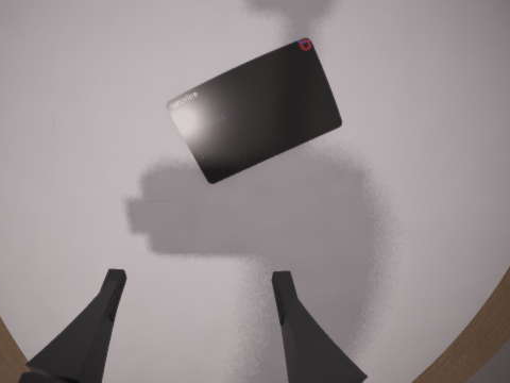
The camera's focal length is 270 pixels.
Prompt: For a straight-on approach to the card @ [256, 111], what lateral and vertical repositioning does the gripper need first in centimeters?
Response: Right 3.1 cm; up 7.2 cm.

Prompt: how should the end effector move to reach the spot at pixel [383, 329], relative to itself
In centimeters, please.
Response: Right 18.4 cm; down 13.6 cm; forward 3.2 cm.

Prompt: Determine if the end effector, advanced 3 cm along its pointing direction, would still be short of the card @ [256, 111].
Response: Yes.

